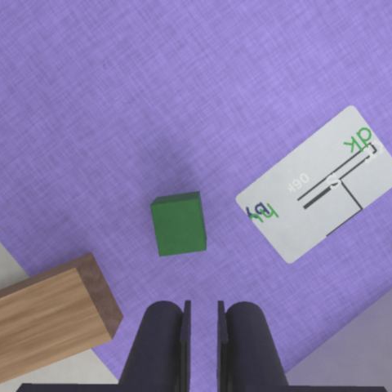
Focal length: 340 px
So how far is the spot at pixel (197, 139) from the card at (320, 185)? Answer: Around 7.7 cm.
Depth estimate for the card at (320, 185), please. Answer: Close to 20.0 cm.
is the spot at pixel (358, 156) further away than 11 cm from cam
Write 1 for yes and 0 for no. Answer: 1
